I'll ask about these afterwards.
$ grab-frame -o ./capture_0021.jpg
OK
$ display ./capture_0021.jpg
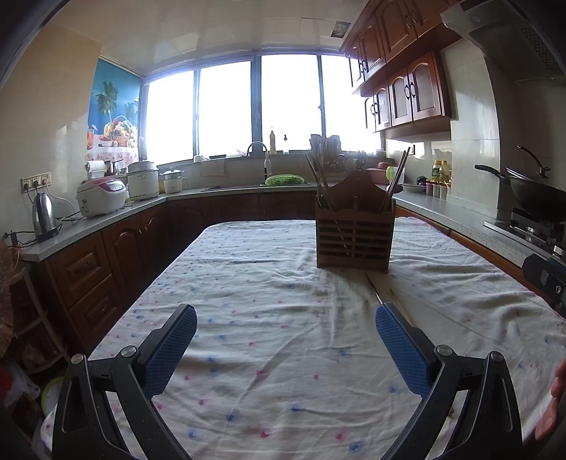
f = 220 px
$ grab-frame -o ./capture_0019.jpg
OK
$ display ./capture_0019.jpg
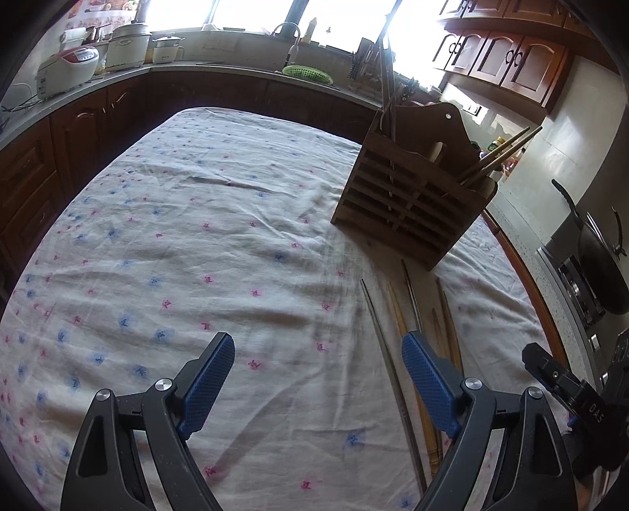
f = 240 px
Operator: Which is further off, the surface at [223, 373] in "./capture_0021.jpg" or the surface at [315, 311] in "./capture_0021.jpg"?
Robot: the surface at [315, 311] in "./capture_0021.jpg"
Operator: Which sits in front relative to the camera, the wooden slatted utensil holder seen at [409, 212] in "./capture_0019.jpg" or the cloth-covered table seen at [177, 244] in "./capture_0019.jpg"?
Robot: the cloth-covered table
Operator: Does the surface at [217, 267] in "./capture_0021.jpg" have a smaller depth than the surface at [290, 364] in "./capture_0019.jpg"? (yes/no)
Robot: no
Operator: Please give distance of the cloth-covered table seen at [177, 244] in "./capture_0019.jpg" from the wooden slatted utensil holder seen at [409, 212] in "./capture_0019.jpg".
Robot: around 23.0 cm
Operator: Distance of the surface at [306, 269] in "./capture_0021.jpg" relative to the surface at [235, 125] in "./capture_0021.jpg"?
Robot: around 202.7 cm
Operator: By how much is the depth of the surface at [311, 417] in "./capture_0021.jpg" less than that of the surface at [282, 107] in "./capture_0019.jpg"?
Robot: 88.2 cm
